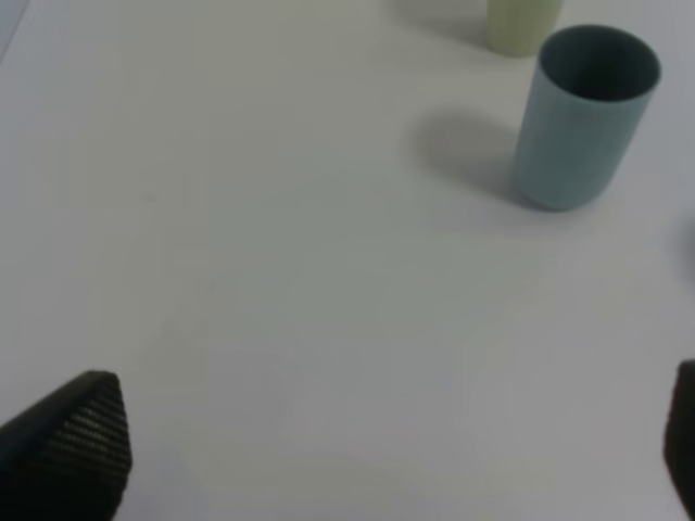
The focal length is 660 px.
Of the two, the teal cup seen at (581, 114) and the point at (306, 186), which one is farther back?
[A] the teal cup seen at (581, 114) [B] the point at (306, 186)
B

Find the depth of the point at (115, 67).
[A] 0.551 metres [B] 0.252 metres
A

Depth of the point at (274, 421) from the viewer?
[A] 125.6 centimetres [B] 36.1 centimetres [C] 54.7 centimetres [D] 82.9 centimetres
B

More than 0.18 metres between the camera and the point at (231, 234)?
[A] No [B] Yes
B

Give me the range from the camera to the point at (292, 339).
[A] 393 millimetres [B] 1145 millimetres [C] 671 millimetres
A

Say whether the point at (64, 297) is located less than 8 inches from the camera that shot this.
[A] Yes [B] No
B

